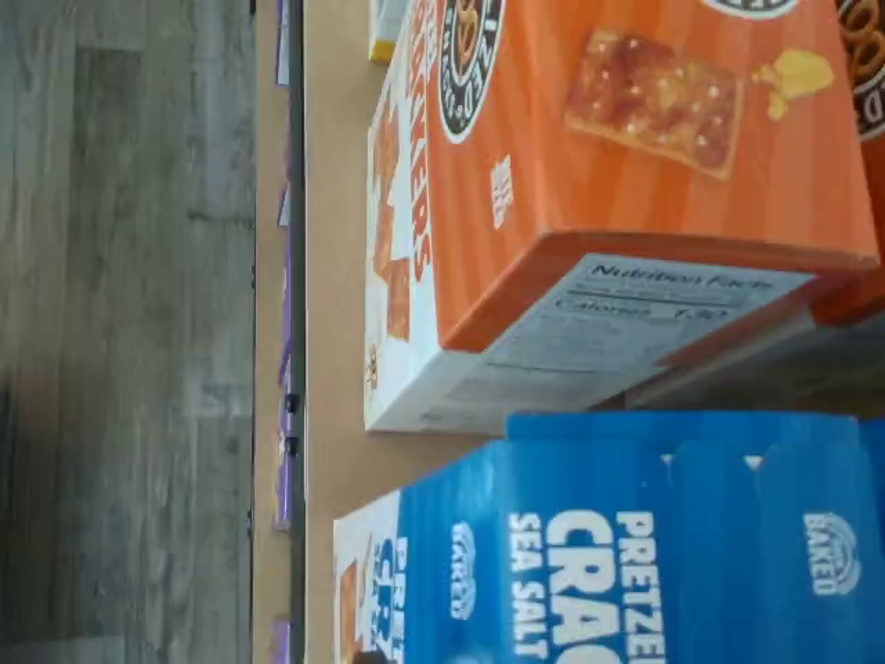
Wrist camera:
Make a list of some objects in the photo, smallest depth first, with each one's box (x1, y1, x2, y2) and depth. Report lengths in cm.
- orange cracker box: [364, 0, 878, 433]; 14.9 cm
- orange cracker box: [625, 0, 885, 415]; 28.6 cm

